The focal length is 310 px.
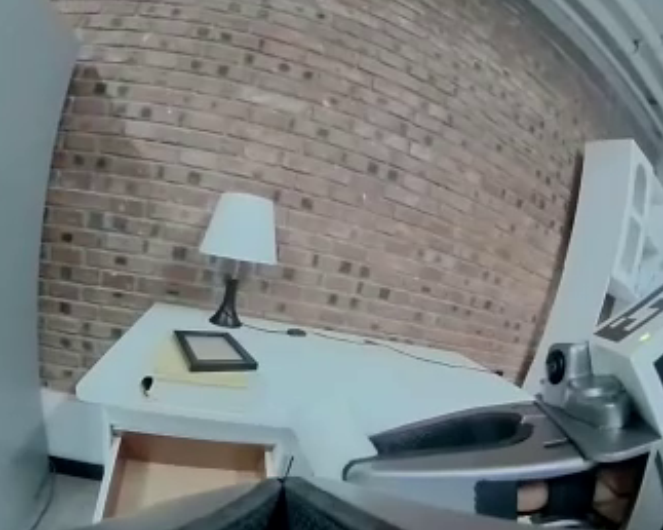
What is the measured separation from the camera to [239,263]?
899mm

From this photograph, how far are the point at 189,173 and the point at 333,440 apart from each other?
945 mm

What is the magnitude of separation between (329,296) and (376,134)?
0.59 meters

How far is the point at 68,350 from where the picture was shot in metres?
0.78

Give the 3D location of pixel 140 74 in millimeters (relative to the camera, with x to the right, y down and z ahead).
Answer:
(-551, -620, 808)

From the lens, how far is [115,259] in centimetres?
83.0

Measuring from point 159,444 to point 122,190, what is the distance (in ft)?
2.48

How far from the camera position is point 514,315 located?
1456 mm

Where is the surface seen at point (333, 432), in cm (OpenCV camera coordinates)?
(0.3, 8.6, 14.7)

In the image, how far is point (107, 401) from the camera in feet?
1.10

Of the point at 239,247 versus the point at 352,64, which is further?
the point at 352,64

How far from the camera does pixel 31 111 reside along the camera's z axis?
534mm

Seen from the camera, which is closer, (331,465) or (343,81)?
(331,465)

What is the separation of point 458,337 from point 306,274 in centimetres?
76.4

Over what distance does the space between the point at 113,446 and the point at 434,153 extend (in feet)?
4.34

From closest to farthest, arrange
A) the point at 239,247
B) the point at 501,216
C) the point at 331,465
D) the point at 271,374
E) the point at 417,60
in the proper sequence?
the point at 331,465 < the point at 271,374 < the point at 239,247 < the point at 417,60 < the point at 501,216

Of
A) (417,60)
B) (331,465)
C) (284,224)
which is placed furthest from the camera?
(417,60)

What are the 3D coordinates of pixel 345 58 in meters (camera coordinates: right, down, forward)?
(0.069, -0.716, 1.030)

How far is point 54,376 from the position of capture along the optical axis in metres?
0.76

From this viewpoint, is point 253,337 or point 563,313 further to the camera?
point 563,313

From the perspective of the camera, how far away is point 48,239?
0.74 meters

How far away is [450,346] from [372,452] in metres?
1.31

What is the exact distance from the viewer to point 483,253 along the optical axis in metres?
1.33
